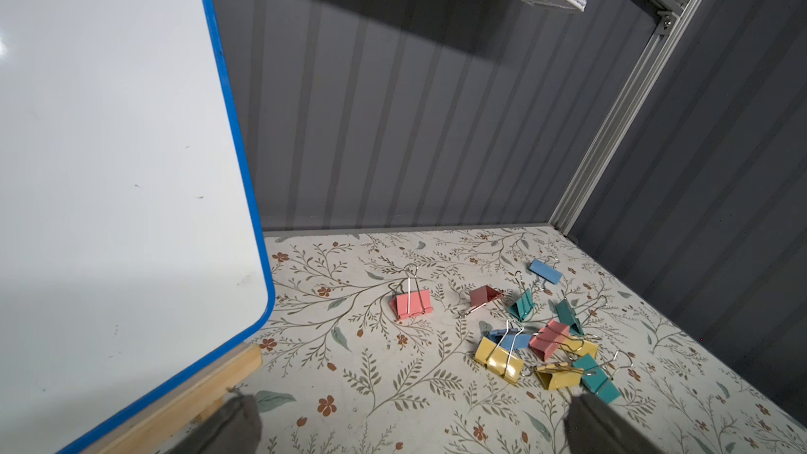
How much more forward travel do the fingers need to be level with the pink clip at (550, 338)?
Looks like 240 mm.
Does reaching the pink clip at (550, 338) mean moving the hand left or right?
Looks like right.
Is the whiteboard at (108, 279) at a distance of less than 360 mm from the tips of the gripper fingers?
Yes
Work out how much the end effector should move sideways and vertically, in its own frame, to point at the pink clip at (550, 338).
Go 175 mm to the right and 212 mm down.
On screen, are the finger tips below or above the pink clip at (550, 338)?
The finger tips appear below the pink clip at (550, 338) in the frame.
